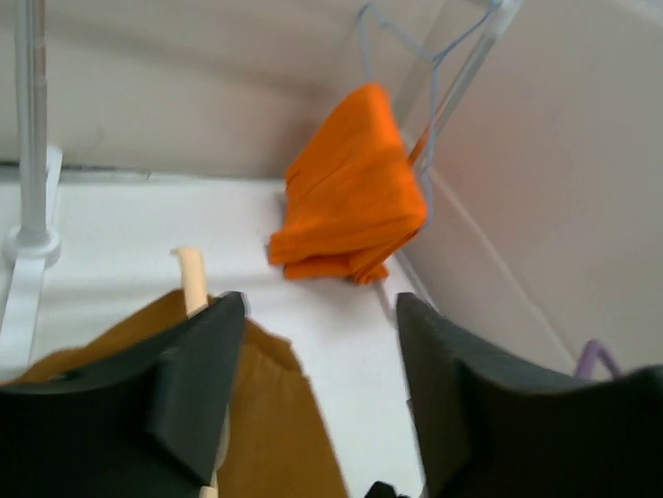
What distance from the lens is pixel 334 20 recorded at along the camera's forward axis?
644mm

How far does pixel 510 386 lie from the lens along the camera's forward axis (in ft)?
0.202

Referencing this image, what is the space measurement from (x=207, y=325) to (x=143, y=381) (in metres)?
0.036

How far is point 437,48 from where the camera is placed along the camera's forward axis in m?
0.748

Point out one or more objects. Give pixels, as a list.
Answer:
- trousers (269, 415)
- thin wire hanger (414, 44)

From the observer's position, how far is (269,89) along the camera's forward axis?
697 millimetres

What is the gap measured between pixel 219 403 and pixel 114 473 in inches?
2.05

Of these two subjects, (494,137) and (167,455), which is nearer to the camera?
(167,455)

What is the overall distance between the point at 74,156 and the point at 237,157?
27.1 centimetres

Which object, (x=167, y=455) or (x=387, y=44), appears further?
(x=387, y=44)

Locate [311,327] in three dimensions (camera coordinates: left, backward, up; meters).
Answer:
(0.036, -0.627, -0.112)

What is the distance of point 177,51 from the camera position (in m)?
0.582

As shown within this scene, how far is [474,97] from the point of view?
0.706m

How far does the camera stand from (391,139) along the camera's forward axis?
587 millimetres

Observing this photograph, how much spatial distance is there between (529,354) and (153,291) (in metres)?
0.593

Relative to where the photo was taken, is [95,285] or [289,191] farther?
[289,191]

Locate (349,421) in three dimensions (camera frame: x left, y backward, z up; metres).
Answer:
(-0.021, -0.554, -0.228)

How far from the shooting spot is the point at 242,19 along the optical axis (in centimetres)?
58.5
